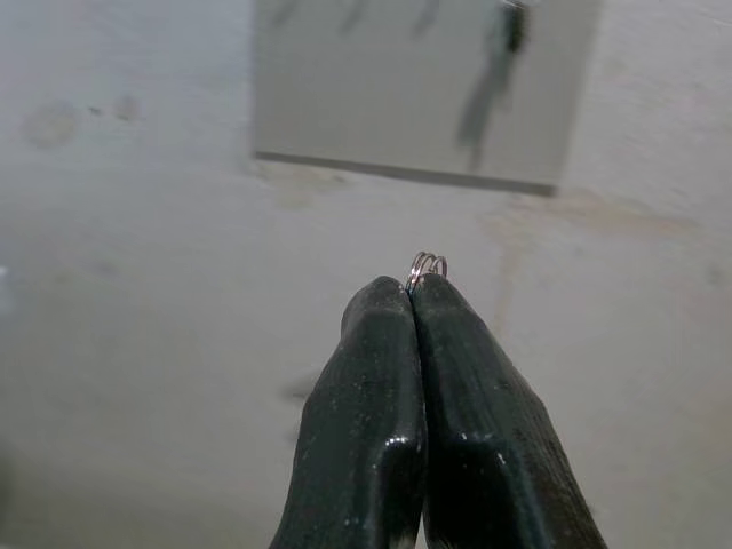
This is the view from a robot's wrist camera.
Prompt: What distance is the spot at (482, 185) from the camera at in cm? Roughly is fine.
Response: About 42 centimeters

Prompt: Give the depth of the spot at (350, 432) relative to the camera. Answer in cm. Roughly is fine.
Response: About 6 centimeters

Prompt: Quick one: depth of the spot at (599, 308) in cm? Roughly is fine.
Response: About 43 centimeters

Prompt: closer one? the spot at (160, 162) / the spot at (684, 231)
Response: The spot at (684, 231)

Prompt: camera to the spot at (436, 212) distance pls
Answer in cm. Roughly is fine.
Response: About 43 centimeters

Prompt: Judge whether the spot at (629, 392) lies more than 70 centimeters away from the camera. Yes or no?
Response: No

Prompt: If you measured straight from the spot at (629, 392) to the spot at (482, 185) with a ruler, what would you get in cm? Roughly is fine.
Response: About 25 centimeters

